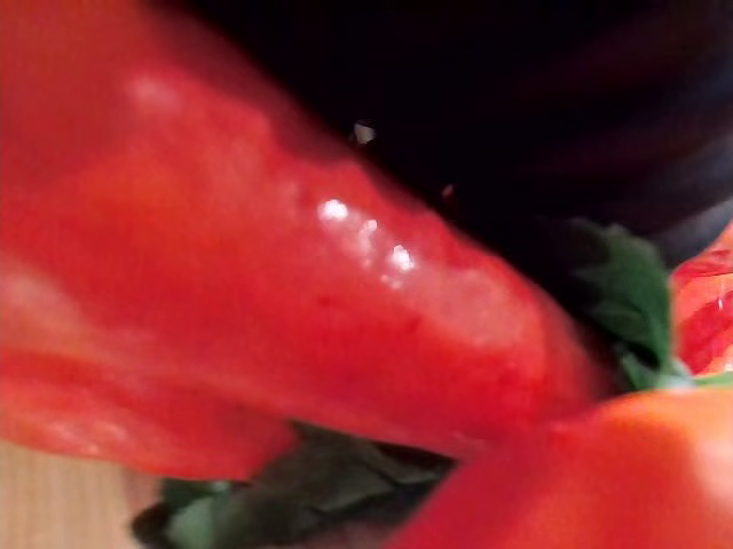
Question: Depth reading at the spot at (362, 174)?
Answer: 5.8 cm.

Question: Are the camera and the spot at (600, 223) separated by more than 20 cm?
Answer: No.

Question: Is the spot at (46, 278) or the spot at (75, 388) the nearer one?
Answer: The spot at (46, 278).

